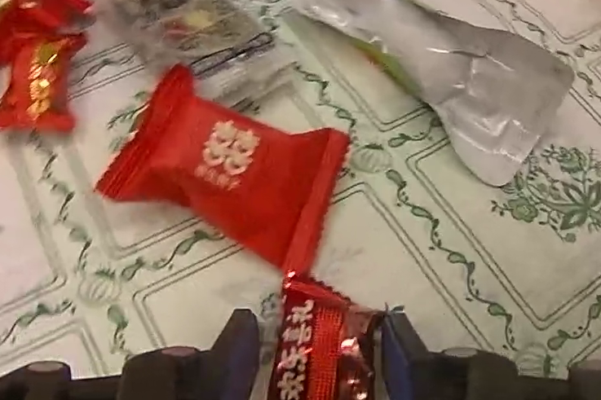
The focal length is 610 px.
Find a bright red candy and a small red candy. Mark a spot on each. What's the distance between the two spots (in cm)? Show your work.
Bright red candy: at (262, 183), depth ≈ 18.0 cm
Small red candy: at (321, 378), depth ≈ 14.9 cm
Offset across the image ≈ 5.2 cm
Depth offset = 18.0 - 14.9 = 3.1 cm
Total distance = √(offset across the image² + depth offset²) = √(5.2² + 3.1²) = 6.1 cm
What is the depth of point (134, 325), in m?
0.173
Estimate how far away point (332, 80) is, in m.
0.231
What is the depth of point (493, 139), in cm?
21.6
